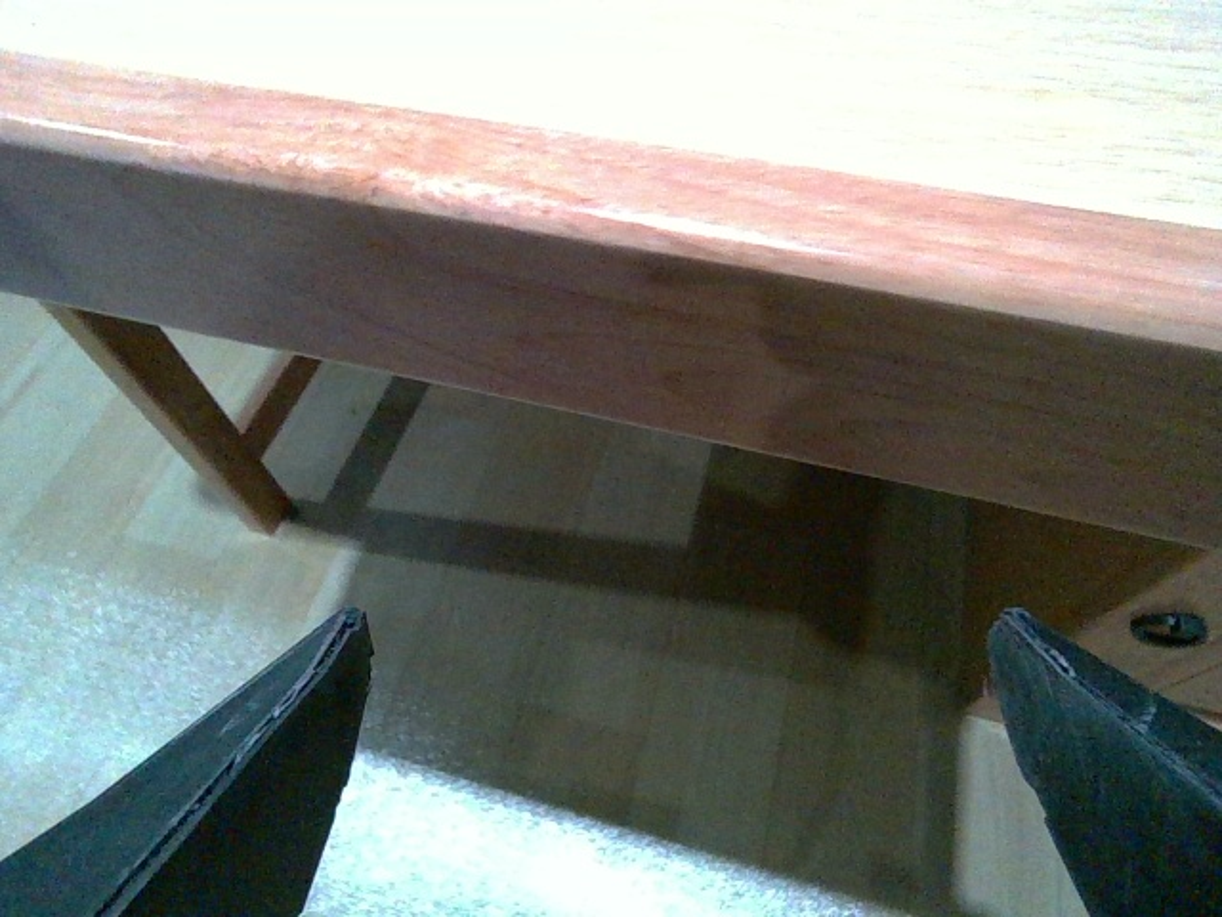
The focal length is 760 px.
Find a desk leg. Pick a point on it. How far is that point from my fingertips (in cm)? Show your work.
Where the fingertips would meet: at (671, 638), depth ≈ 10.0 cm
Desk leg: at (134, 352), depth ≈ 59.1 cm
Forward = object depth - fingertip depth = 59.1 - 10.0 = 49.1 cm
Right of the fingertips ≈ -38.2 cm
Down from the fingertips ≈ -11.3 cm
Distance = sqrt(forward^2 + right^2 + down^2) = sqrt(49.1^2 + (-38.2)^2 + (-11.3)^2) = 63.2 cm
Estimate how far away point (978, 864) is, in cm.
67.2
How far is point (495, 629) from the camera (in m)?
0.79
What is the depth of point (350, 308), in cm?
13.6
